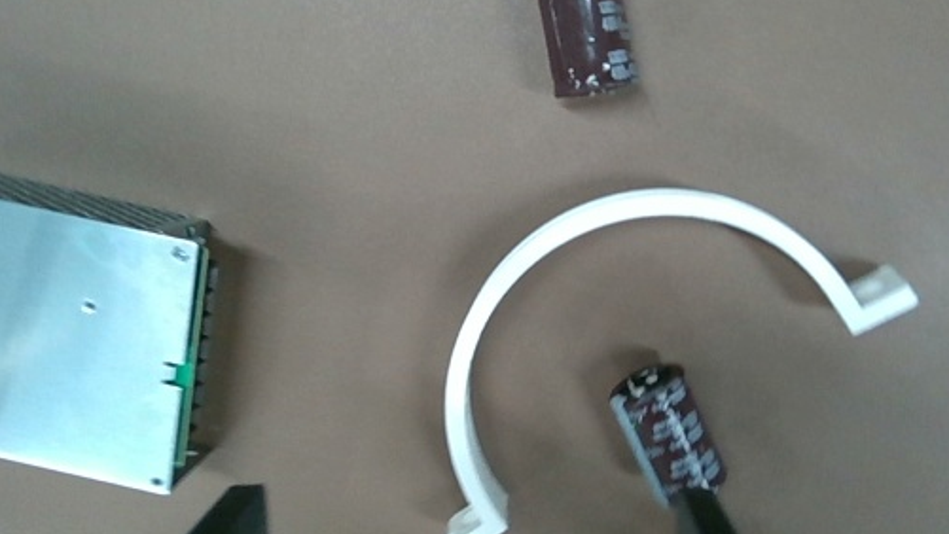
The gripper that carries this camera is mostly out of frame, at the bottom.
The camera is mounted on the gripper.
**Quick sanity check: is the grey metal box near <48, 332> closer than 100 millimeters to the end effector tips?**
No.

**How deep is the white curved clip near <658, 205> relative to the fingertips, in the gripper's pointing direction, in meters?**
The white curved clip near <658, 205> is 0.11 meters ahead.

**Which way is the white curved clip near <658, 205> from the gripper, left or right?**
That's right.

